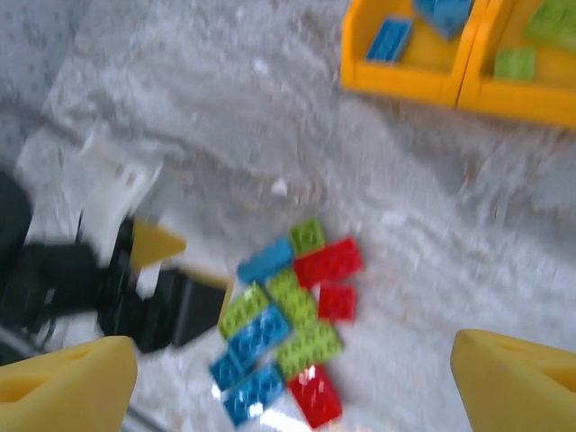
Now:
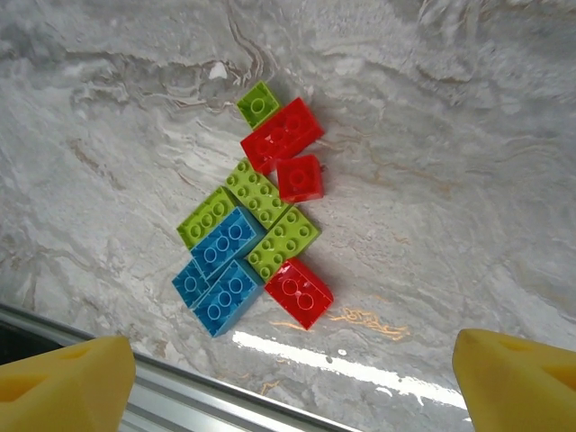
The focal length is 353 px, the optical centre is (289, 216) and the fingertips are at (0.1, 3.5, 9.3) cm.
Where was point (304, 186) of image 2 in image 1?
[340, 312]
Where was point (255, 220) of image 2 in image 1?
[288, 323]
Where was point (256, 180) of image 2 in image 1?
[295, 289]
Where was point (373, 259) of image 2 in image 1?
[390, 390]
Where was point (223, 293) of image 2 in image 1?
[252, 387]
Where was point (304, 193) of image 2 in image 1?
[339, 317]
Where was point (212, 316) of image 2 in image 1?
[238, 407]
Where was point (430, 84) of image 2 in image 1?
[460, 253]
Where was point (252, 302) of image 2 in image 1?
[275, 398]
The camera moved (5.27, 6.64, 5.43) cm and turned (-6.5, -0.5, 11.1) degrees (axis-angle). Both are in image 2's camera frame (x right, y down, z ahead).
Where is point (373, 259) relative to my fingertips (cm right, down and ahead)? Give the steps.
Match in image 1: (390, 390)
Lens distortion: small
With the camera's turn undone = (390, 390) rotated by (6.5, 0.5, -11.1) degrees = (415, 322)
Disparity in y = 322 - 259 = 63 px
Pixels from centre = 322 - 216 = 106 px
Depth = (focal length · move down - pixels from centre · move ahead) / disparity = (353 · 6.64 - 106 · 5.43) / 63 = (2343.92 - 575.58) / 63 = 1768.34 / 63 = 28.1 cm
Right of the camera = (x - centre x) · depth / focal length = (373 - 289) · 28.1 / 353 = 6.7 cm
Down from the camera = (y - centre y) · depth / focal length = (259 - 216) · 28.1 / 353 = 3.4 cm
Offset = (right, down, depth) - fingertips = (6.7, 3.4, 28.1) - (0.1, 3.5, 9.3) = (6.6, -0.1, 18.8) cm
Would closing now pinch that exact spot? no
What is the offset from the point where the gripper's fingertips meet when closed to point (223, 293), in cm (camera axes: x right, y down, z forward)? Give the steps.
Match in image 1: (252, 387)
Lens distortion: small
With the camera's turn undone = (252, 387) rotated by (6.5, 0.5, -11.1) degrees = (285, 343)
Disparity in x = 285 - 223 = 62 px
Pixels from centre = 285 - 289 = -4 px
Depth = (focal length · move right - pixels from centre · move ahead) / disparity = (353 · 5.27 - (-4) · 5.43) / 62 = (1860.31 - (-21.72)) / 62 = 1882.03 / 62 = 30.4 cm
Right of the camera = (x - centre x) · depth / focal length = (223 - 289) · 30.4 / 353 = -5.7 cm
Down from the camera = (y - centre y) · depth / focal length = (293 - 216) · 30.4 / 353 = 6.6 cm
Offset = (right, down, depth) - fingertips = (-5.7, 6.6, 30.4) - (0.1, 3.5, 9.3) = (-5.8, 3.1, 21.1) cm
Would closing now pinch that exact spot? no
